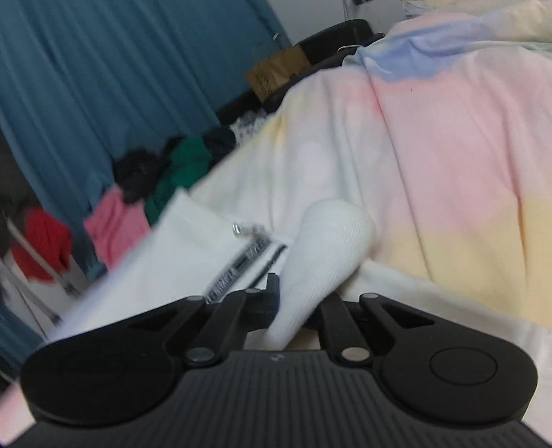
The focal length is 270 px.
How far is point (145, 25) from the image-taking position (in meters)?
0.97

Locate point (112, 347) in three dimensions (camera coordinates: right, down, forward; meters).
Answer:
(-0.042, 0.032, 0.053)

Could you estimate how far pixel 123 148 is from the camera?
3.727 ft

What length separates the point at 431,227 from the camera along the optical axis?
0.522 feet

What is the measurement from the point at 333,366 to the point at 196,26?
1.56 m

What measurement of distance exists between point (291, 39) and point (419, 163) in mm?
1632

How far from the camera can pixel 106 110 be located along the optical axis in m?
1.04

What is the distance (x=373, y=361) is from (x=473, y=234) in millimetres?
137

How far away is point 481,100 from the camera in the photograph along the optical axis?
0.21 meters

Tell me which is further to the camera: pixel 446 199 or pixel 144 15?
pixel 144 15

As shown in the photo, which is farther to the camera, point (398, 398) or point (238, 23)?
point (238, 23)

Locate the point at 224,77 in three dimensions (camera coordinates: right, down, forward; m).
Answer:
(-0.278, -0.786, 1.248)

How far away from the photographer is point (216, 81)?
1237 mm

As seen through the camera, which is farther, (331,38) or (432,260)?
(331,38)

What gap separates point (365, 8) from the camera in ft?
2.82

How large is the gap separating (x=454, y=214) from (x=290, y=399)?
0.557ft

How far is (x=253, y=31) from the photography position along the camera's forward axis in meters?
1.23

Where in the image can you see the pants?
(160, 258)
